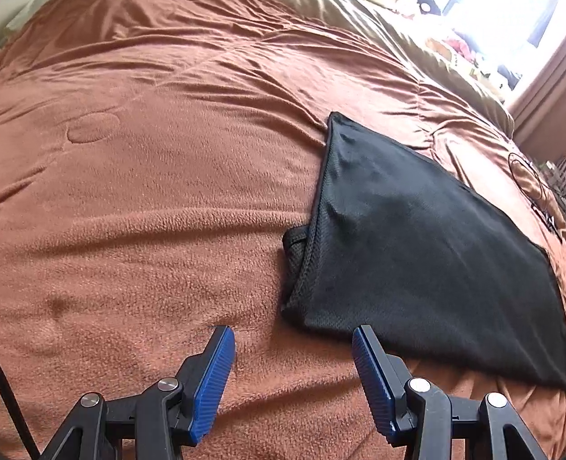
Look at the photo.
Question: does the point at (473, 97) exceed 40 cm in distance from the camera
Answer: Yes

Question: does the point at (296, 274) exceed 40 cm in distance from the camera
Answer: No

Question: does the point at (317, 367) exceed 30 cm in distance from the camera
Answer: No

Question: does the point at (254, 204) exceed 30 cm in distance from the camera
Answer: No

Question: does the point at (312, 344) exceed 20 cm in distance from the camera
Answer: No

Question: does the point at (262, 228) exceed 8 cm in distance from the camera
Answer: Yes

